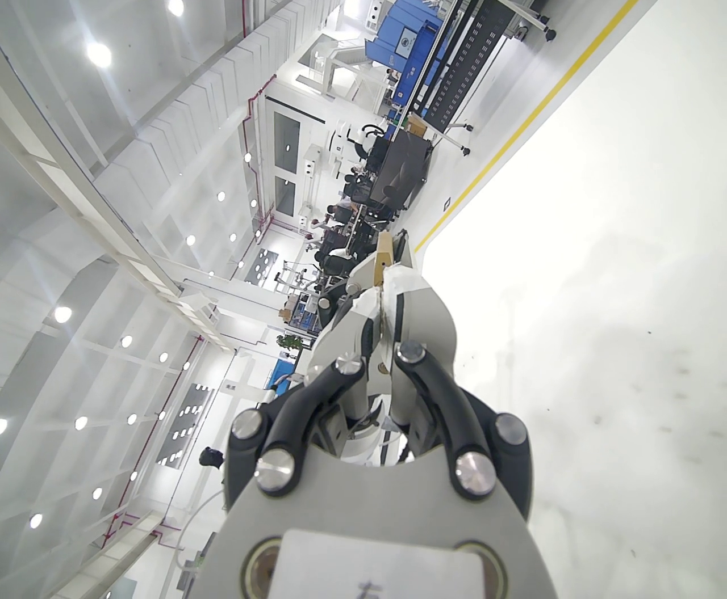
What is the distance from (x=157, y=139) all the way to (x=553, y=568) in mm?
4254

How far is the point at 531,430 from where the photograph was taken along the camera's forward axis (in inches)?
10.63

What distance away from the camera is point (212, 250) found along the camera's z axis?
17.457 ft

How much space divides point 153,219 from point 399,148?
11.213 feet

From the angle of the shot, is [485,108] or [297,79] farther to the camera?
[297,79]

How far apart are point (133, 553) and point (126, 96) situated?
686.3 centimetres

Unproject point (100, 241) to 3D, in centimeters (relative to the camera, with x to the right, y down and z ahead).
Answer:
(-307.5, -50.4, 296.2)

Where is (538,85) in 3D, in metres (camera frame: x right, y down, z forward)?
(1.182, -1.367, 1.786)

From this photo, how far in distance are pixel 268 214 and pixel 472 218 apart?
21.483 feet

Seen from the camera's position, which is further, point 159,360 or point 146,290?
point 159,360

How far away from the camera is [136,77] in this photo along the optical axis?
268.6 cm

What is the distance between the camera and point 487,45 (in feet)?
6.52

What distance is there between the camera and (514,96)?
2076 millimetres

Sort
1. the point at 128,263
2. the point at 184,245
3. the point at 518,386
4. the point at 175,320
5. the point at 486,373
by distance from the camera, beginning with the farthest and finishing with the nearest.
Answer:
the point at 175,320 → the point at 184,245 → the point at 128,263 → the point at 486,373 → the point at 518,386

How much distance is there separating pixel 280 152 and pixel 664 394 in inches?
266.70

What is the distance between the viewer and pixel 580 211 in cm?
29.9

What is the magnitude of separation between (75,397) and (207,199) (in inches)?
135.93

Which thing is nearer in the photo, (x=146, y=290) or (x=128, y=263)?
(x=128, y=263)

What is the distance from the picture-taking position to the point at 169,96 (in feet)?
10.33

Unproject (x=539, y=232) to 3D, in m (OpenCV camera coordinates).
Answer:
(0.228, -0.069, 0.353)

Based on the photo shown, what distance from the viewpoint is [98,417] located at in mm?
3670

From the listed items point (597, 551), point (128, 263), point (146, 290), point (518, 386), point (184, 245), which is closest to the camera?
point (597, 551)

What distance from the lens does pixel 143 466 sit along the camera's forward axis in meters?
4.84
